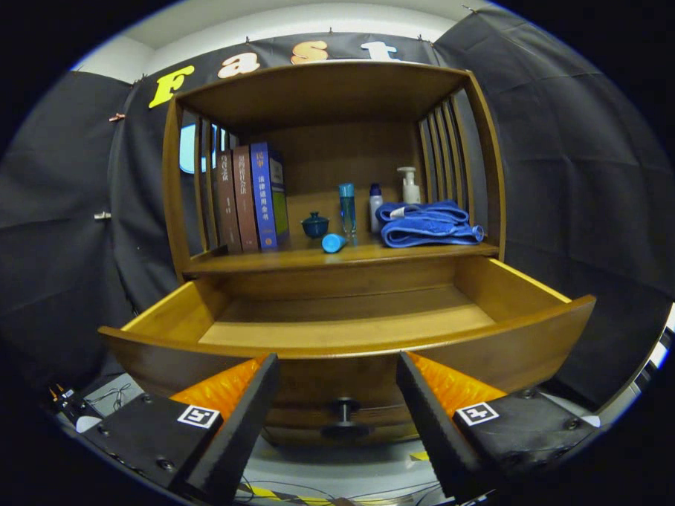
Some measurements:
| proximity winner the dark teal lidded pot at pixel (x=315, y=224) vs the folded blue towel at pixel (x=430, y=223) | the folded blue towel |
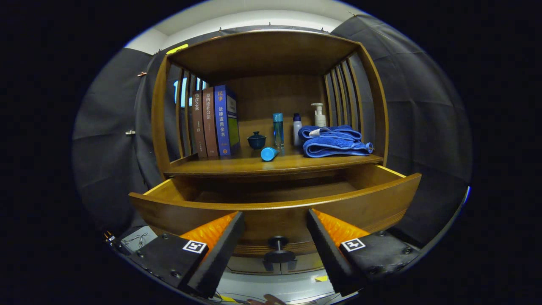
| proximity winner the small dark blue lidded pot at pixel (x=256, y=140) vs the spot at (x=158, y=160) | the spot at (x=158, y=160) |
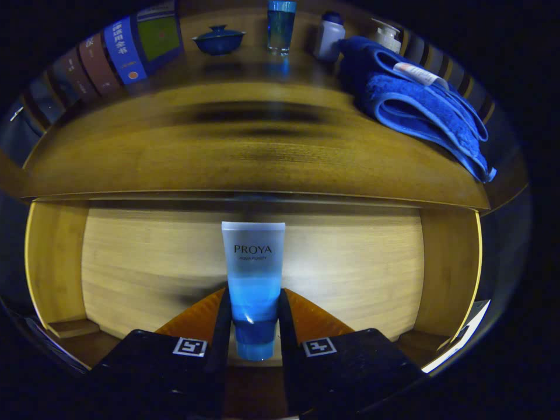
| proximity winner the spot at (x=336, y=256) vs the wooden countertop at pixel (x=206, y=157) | the wooden countertop at pixel (x=206, y=157) |
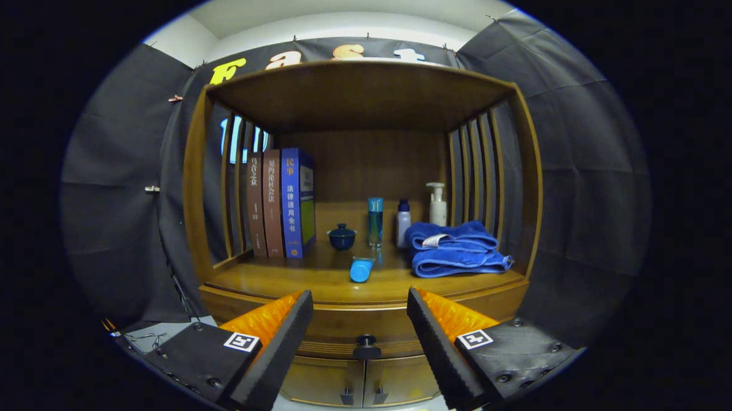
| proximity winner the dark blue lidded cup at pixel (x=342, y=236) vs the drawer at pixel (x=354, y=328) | the drawer |
